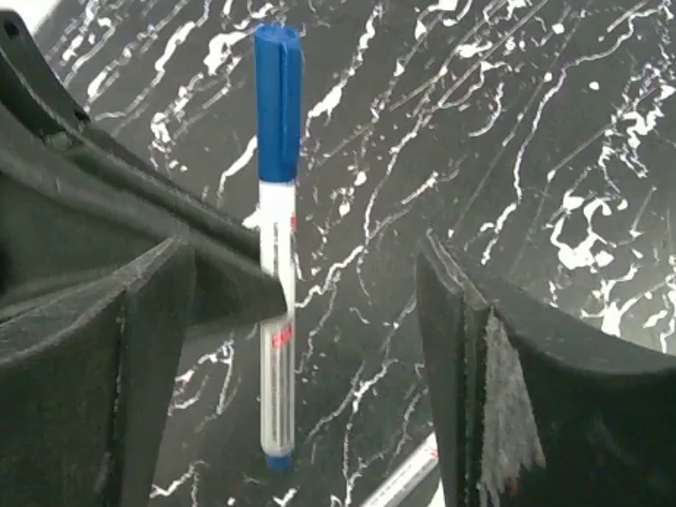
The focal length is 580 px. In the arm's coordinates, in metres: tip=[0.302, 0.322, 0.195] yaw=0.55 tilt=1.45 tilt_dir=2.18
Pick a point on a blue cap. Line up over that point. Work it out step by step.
Blue cap: at (278, 52)
Where the gripper would land: (461, 382)
Gap right in the picture ≈ 0.009 m, ignoring height (the point only appears left of the landing spot because of the viewpoint)
Gap up in the picture ≈ 0.036 m
Picture right, in the arm's axes = (cos(yaw), sin(yaw)) = (cos(0.55), sin(0.55)) = (0.853, 0.523)
Picture up, in the arm's axes = (-sin(yaw), cos(yaw)) = (-0.523, 0.853)
Move = gap right * picture right + gap up * picture up = 0.009 * (0.853, 0.523) + 0.036 * (-0.523, 0.853) = (-0.011, 0.035) m
New position = tip + move = (0.302, 0.322) + (-0.011, 0.035) = (0.291, 0.357) m
Distance to move = sqrt((-0.011)^2 + 0.035^2) = 0.037 m
Lined up before the move (within 0.02 m)? 0.037 >= 0.02, so no
